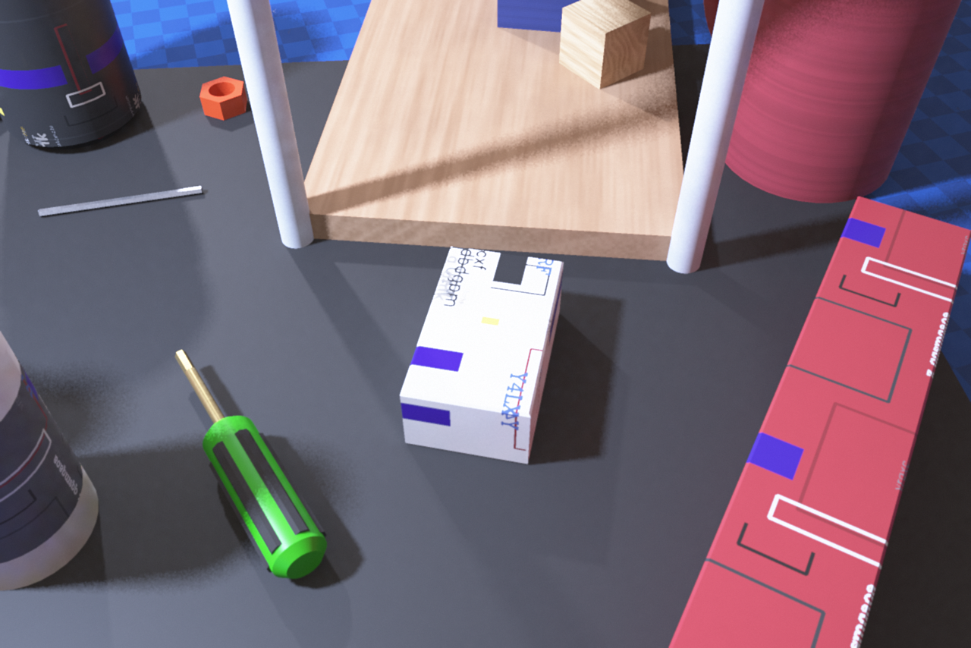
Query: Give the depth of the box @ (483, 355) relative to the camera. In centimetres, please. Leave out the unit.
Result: 28.8
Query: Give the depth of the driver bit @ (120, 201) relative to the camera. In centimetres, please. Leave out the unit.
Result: 37.9
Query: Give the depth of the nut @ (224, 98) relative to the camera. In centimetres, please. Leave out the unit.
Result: 41.8
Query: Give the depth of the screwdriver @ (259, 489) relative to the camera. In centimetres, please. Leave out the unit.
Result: 26.5
